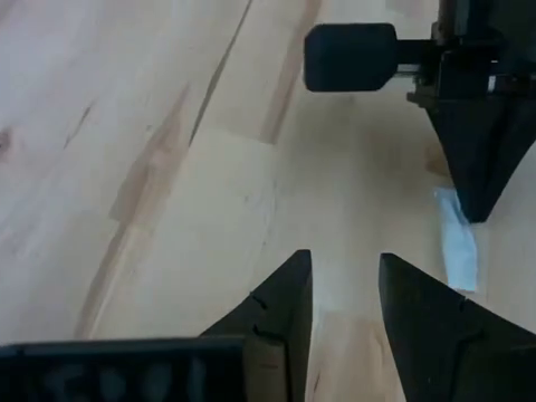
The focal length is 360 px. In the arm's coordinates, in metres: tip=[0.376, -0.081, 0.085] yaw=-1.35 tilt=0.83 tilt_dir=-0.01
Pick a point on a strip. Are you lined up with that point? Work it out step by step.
Strip: at (458, 243)
Going straight down, the gripper lands at: (303, 308)
Gap right in the picture ≈ 0.086 m
Gap up in the picture ≈ 0.037 m
Picture right, in the arm's axes = (cos(yaw), sin(yaw)) = (cos(-1.35), sin(-1.35)) = (0.219, -0.976)
Picture up, in the arm's axes = (-sin(yaw), cos(yaw)) = (0.976, 0.219)
Move = gap right × picture right + gap up × picture up = 0.086 × (0.219, -0.976) + 0.037 × (0.976, 0.219) = (0.055, -0.076) m
New position = tip + move = (0.376, -0.081) + (0.055, -0.076) = (0.431, -0.157) m
Distance to move = √(0.055² + (-0.076)²) = 0.094 m
Lined up (within 0.02 m)? 0.094 ≥ 0.02, so no
